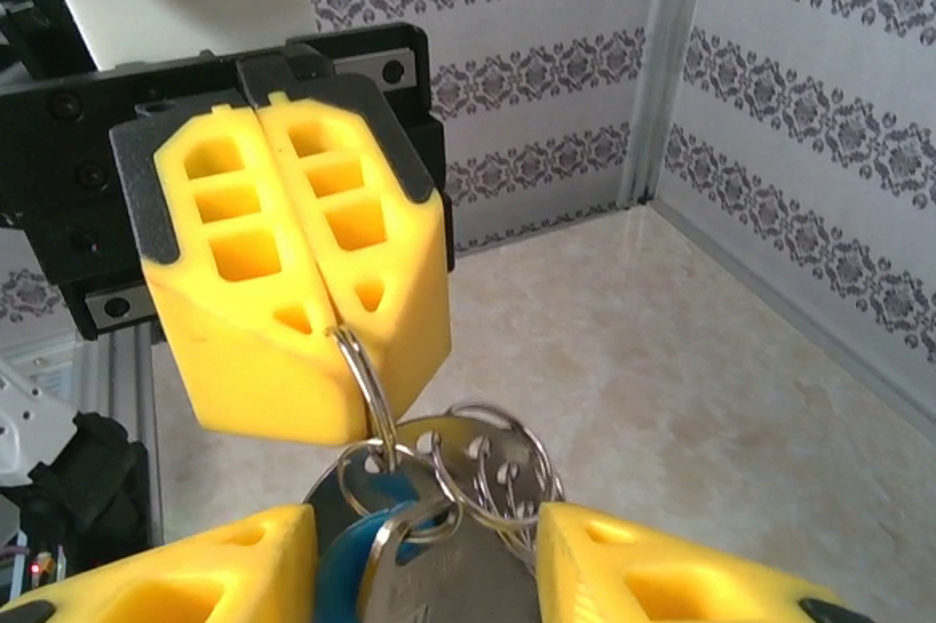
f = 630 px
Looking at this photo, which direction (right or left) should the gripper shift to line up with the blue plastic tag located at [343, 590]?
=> left
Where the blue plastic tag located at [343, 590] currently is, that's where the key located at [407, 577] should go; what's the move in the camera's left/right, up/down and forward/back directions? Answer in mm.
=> 9 left, 0 down, 3 back
